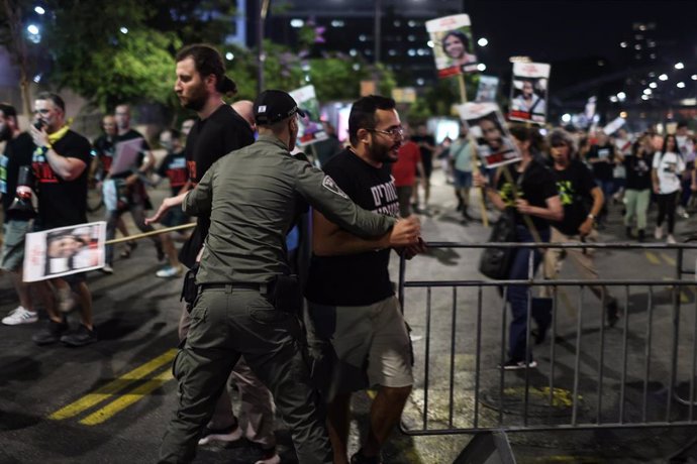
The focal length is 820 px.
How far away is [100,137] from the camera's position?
10562 millimetres

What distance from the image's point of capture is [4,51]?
1412cm

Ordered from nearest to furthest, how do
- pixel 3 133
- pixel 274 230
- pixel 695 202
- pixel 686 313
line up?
1. pixel 274 230
2. pixel 3 133
3. pixel 686 313
4. pixel 695 202

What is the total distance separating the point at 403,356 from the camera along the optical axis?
13.0ft

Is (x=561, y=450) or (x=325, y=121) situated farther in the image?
(x=325, y=121)

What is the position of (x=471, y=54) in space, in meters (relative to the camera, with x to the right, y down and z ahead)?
(1.20, -1.74, 8.07)

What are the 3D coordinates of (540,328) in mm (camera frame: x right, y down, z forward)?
(1584, 794, 6789)

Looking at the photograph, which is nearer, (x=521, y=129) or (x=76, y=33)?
(x=521, y=129)

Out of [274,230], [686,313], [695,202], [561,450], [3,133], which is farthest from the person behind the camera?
[695,202]

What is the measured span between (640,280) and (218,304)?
99.8 inches

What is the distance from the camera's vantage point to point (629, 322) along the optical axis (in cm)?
805

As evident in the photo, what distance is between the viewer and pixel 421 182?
62.5 ft

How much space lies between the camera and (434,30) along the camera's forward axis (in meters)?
8.02

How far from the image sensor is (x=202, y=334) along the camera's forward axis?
135 inches

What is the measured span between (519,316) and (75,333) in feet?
11.6

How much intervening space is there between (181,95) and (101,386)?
7.96 feet

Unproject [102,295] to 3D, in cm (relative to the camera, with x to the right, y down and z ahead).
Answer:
(-259, 66, 868)

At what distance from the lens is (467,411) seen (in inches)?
208

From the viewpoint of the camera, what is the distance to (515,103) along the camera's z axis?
9.01 m

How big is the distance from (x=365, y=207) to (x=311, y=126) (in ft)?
27.3

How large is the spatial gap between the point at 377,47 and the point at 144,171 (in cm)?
3518

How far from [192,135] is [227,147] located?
31cm

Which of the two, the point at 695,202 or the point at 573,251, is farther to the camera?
the point at 695,202
